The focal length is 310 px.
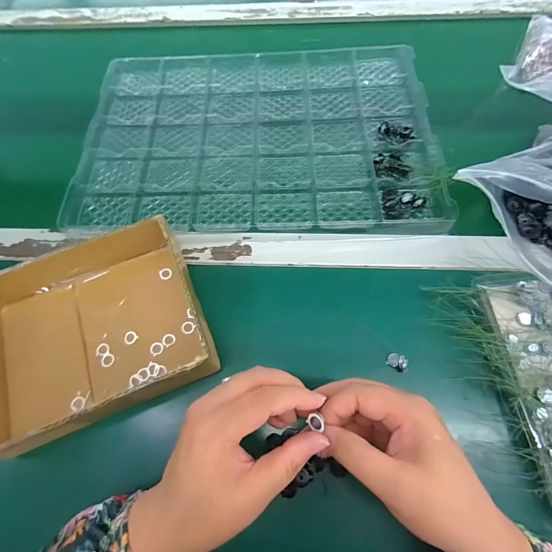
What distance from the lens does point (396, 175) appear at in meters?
0.386

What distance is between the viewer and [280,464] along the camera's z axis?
18.7 cm

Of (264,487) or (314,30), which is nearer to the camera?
(264,487)

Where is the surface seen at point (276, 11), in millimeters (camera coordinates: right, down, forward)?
(0, -457, 543)

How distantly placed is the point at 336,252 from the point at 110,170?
310 millimetres

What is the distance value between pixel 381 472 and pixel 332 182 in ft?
1.019

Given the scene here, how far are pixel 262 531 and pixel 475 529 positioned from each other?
0.610 ft

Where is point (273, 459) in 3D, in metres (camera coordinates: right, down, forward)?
(-0.001, 0.110, 0.189)

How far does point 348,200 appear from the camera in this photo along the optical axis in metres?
0.376

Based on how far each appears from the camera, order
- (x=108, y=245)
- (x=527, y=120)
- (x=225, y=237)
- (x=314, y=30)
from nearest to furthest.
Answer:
(x=108, y=245), (x=225, y=237), (x=527, y=120), (x=314, y=30)

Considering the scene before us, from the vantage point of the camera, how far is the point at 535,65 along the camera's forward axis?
43.3 centimetres

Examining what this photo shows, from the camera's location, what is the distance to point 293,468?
18.7cm

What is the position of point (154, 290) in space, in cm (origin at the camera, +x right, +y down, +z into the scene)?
(-13.5, 1.6, 35.0)

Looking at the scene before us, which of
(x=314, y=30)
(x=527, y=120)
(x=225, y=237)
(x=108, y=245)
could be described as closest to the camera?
(x=108, y=245)

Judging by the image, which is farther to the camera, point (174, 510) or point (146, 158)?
point (146, 158)

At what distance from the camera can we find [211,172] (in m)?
0.402

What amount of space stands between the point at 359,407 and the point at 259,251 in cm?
20.2

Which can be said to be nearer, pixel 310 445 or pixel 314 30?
pixel 310 445

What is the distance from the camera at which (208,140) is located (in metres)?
0.424

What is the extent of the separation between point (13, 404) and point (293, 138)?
436mm

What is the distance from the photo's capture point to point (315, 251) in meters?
0.352

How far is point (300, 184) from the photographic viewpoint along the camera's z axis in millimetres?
390

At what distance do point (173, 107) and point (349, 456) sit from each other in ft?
1.591
